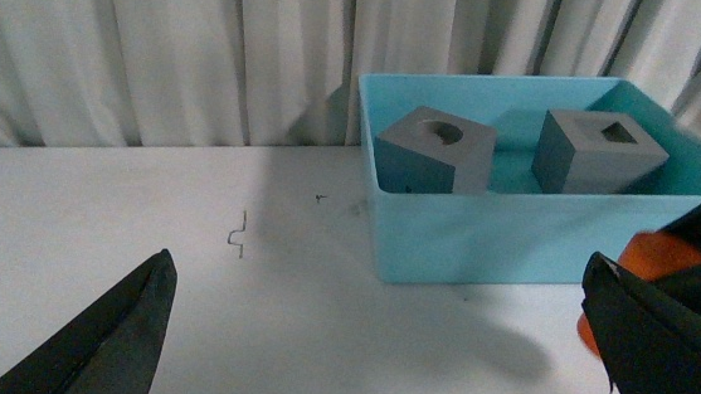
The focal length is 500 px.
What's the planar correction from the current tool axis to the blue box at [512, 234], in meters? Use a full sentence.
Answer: The in-plane displacement from the gripper axis to the blue box at [512, 234] amounts to 0.145 m right and 0.191 m down.
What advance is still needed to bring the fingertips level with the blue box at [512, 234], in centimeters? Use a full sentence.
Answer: Projected onto the approach axis, the distance from the fingertips to the blue box at [512, 234] comes to 24.0 cm.
